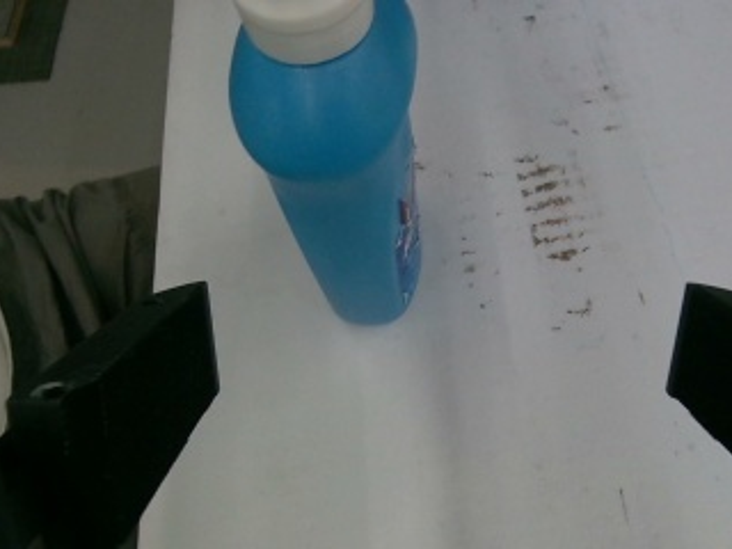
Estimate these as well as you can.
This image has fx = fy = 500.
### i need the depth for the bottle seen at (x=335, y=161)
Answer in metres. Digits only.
0.149

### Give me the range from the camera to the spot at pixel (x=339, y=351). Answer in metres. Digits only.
0.274

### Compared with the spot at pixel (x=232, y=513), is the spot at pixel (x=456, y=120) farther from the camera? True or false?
True

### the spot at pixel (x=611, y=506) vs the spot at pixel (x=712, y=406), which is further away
spot at pixel (x=611, y=506)

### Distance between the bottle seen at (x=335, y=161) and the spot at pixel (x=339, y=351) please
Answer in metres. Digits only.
0.146

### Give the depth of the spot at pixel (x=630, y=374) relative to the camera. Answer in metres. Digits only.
0.252

